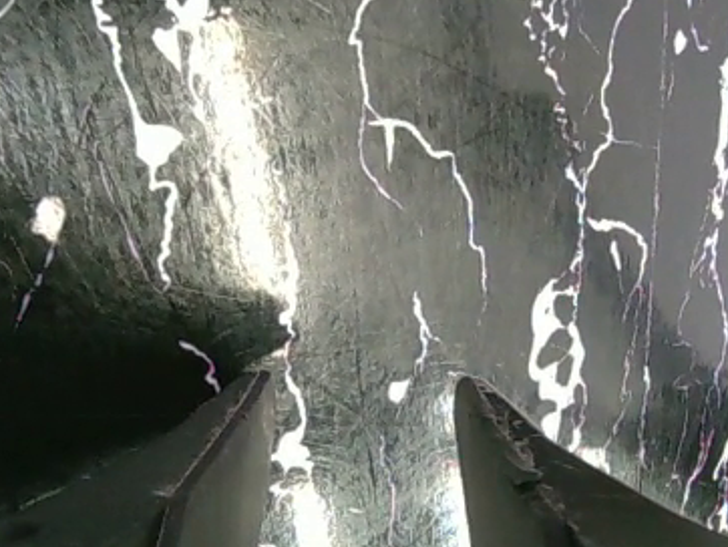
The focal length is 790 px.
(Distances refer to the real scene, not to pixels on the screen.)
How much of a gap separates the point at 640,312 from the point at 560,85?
90 mm

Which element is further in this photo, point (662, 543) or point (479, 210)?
point (479, 210)

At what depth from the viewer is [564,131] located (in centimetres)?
20.1

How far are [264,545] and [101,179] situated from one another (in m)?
0.085

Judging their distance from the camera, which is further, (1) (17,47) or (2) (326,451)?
(2) (326,451)

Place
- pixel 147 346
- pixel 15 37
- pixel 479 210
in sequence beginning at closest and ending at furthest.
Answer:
pixel 15 37, pixel 147 346, pixel 479 210

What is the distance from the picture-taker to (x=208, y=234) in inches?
5.44

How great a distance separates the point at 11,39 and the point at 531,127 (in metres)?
0.122

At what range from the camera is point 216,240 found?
13.9cm

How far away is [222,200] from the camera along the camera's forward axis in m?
0.138

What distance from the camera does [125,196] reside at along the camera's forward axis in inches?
4.97

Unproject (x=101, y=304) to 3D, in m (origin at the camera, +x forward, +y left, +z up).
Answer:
(0.127, 0.043, -0.005)

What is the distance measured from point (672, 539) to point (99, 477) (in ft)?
0.214

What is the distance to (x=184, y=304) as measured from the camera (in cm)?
13.8

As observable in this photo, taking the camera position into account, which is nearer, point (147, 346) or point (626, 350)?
point (147, 346)

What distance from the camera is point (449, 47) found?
168 mm

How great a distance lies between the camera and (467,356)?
0.641ft

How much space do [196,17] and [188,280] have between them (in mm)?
44

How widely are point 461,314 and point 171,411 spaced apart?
0.255ft

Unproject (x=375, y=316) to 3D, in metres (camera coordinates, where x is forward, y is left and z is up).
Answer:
(0.170, -0.002, -0.009)

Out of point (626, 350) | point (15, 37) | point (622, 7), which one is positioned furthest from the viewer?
point (626, 350)

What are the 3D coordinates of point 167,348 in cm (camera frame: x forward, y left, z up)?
(13.7, 3.4, -1.3)

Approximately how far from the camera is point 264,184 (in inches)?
5.65
